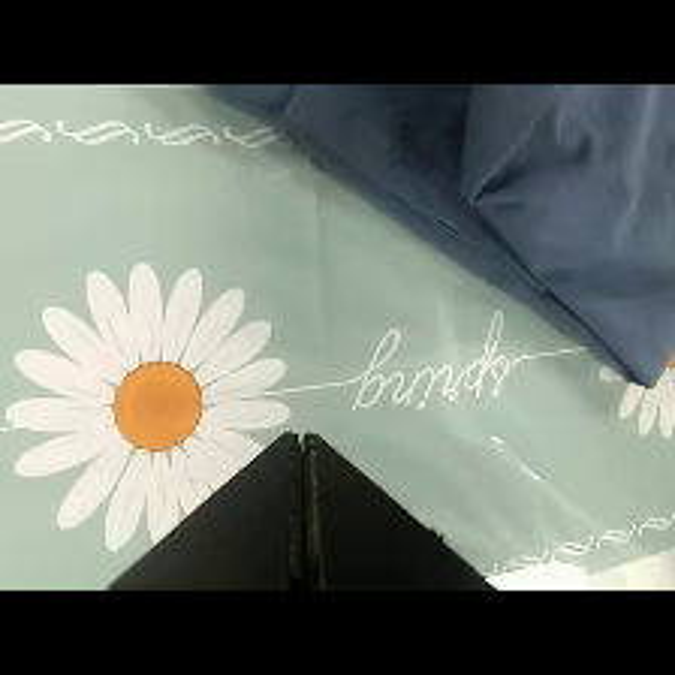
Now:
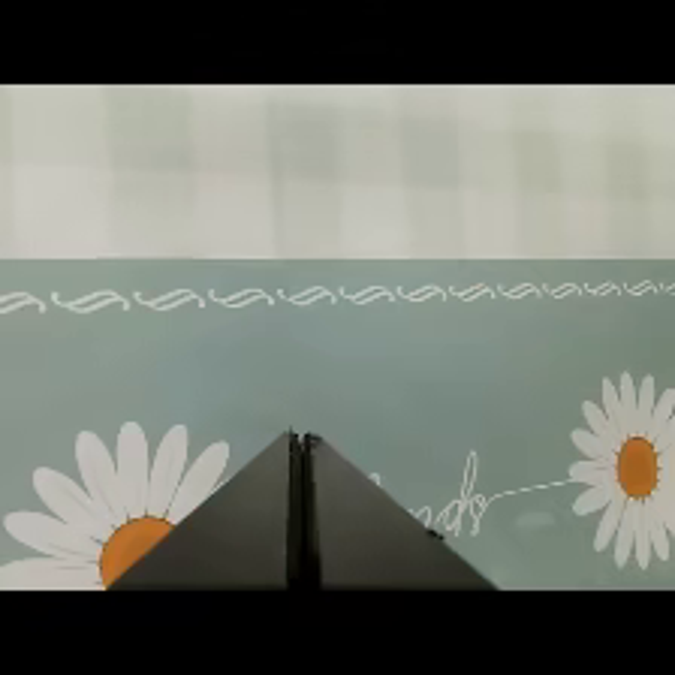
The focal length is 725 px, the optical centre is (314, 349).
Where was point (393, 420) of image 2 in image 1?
[416, 275]
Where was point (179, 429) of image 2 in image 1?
[193, 273]
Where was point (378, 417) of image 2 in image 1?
[400, 271]
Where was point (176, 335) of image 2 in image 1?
[189, 174]
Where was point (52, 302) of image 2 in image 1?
[58, 132]
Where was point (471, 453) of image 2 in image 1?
[496, 313]
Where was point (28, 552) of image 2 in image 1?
[40, 392]
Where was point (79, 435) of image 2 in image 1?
[90, 275]
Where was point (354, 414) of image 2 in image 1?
[375, 267]
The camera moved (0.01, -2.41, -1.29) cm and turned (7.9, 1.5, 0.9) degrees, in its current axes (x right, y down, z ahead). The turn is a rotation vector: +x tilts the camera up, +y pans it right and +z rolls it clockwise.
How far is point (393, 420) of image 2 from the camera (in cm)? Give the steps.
Same point in image 1: (416, 275)
Lens distortion: small
Corrected for the turn = (416, 275) rotated by (-7.9, -1.5, -0.9) degrees = (396, 374)
Parallax in y = 374 − 420 = -46 px
Pixels from centre = 374 − 349 = 25 px
Depth = (focal length × move down − pixels from centre × move ahead) / parallax = (725 × (-2.41) − 25 × (-1.29)) / (-46) = (-1747.25 − (-32.25)) / (-46) = -1715 / (-46) = 37.3 cm
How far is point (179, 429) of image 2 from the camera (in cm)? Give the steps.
Same point in image 1: (193, 273)
Lens distortion: small
Corrected for the turn = (193, 273) rotated by (-7.9, -1.5, -0.9) degrees = (174, 375)
Parallax in y = 375 − 429 = -54 px
Pixels from centre = 375 − 349 = 26 px
Depth = (focal length × move down − pixels from centre × move ahead) / parallax = (725 × (-2.41) − 26 × (-1.29)) / (-54) = (-1747.25 − (-33.54)) / (-54) = -1713.71 / (-54) = 31.7 cm
